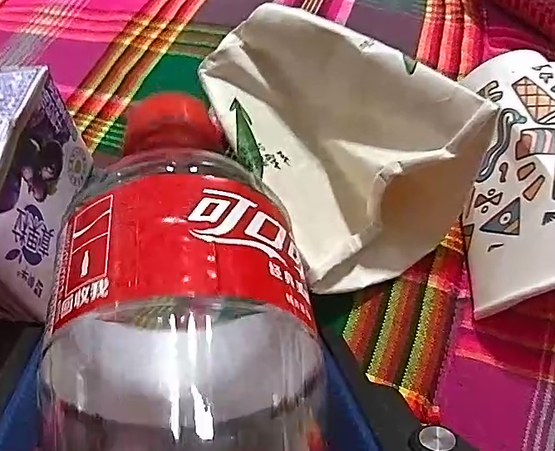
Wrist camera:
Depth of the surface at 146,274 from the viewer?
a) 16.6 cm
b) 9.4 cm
b
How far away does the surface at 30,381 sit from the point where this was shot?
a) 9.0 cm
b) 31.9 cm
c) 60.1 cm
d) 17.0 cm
a
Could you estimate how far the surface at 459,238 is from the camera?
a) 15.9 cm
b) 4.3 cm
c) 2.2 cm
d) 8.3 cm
a
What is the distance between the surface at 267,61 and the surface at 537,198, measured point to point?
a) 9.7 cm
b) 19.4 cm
a
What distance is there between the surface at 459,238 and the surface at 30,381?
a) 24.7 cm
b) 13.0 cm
b
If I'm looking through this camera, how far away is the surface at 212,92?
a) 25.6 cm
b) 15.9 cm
b
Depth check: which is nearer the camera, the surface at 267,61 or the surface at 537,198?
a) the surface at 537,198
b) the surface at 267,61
a
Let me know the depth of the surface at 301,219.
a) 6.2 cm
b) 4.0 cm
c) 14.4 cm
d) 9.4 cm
c
